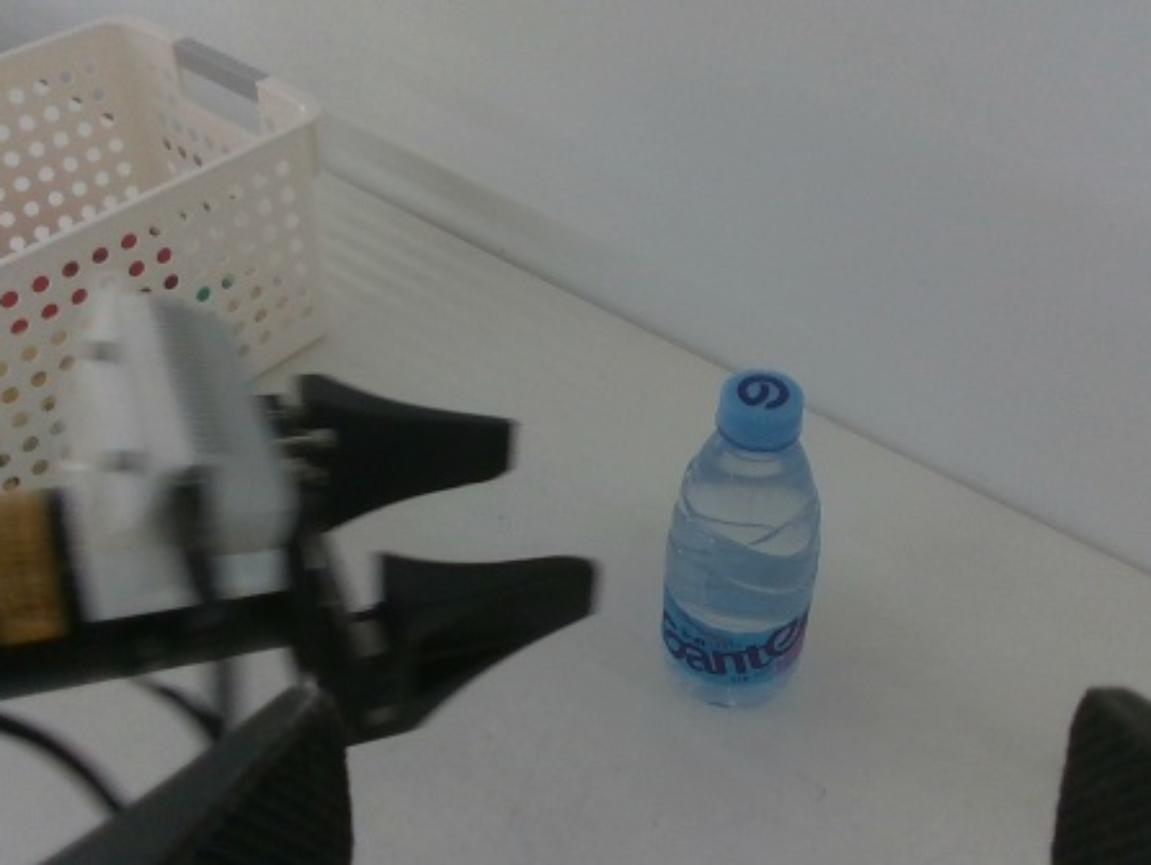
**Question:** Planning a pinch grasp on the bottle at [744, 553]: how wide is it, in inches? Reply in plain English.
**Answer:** 2.3 in wide.

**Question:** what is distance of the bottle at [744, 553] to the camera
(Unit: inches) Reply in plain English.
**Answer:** That's 17.7 in.

